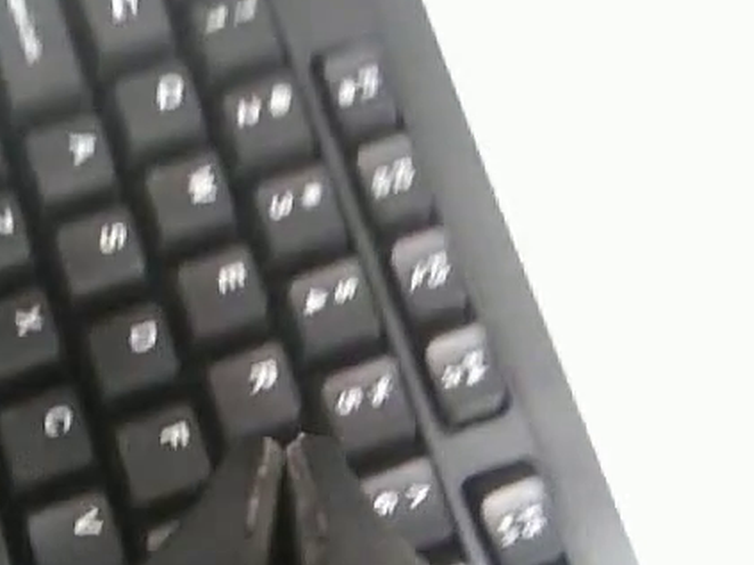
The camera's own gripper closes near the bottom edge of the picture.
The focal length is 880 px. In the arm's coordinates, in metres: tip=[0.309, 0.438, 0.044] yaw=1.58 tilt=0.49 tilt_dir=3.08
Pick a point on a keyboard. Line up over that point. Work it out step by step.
Keyboard: at (107, 198)
Where the gripper would land: (266, 518)
Gap right in the picture ≈ -0.031 m
Gap up in the picture ≈ 0.058 m
Picture right, in the arm's axes = (cos(yaw), sin(yaw)) = (cos(1.58), sin(1.58)) = (-0.009, 1.000)
Picture up, in the arm's axes = (-sin(yaw), cos(yaw)) = (-1.000, -0.009)
Move = gap right × picture right + gap up × picture up = -0.031 × (-0.009, 1.000) + 0.058 × (-1.000, -0.009) = (-0.058, -0.032) m
Goal = tip + move = (0.309, 0.438) + (-0.058, -0.032) = (0.251, 0.406) m
Distance to move = √((-0.058)² + (-0.032)²) = 0.066 m
Lined up already (within 0.02 m)? 0.066 ≥ 0.02, so no
